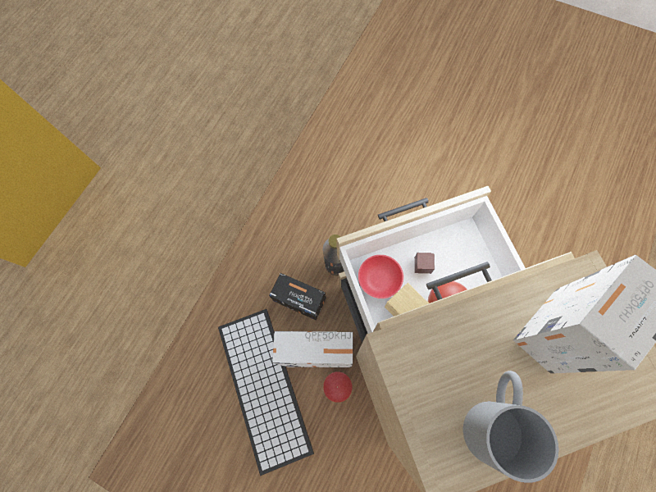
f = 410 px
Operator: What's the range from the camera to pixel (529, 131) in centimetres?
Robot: 119.6 cm.
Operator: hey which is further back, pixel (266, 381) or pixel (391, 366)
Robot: Pixel (266, 381).
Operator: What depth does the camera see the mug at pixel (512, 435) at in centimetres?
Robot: 49.8 cm.
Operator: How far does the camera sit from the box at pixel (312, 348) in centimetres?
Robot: 81.7 cm.
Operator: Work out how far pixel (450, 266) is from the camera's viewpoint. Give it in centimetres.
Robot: 81.3 cm.
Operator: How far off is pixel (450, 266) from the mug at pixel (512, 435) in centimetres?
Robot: 36.8 cm.
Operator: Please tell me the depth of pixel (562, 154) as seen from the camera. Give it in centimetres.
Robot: 116.8 cm.
